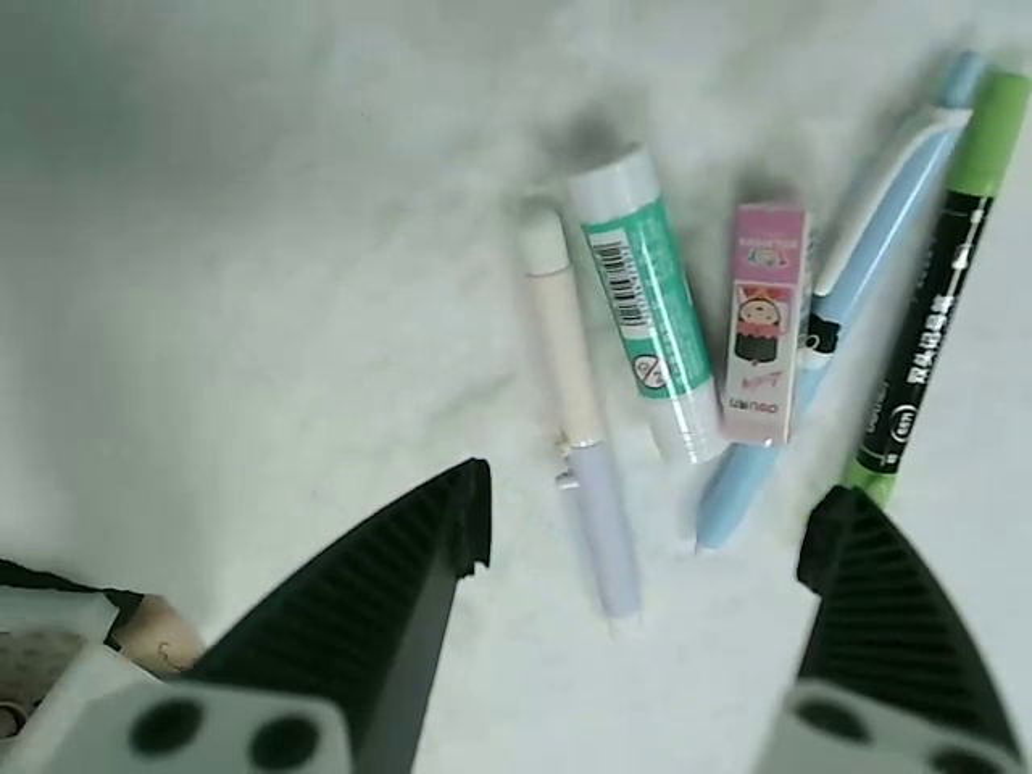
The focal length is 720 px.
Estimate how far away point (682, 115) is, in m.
0.171
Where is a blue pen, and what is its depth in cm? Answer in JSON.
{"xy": [900, 184], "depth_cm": 16.6}
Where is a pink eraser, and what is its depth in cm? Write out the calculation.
Position in the image: (771, 233)
Endpoints: (759, 444), (776, 204)
Size in the image = √((776 − 759)² + (444 − 204)²) = 241 px
Physical size ≈ 5.7 cm
Distance from the camera = focal length × physical size / size in the image = 720 × 5.7 / 241 = 17.0 cm
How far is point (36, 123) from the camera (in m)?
0.174
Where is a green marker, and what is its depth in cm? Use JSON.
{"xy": [979, 162], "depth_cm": 16.4}
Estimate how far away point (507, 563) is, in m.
0.229
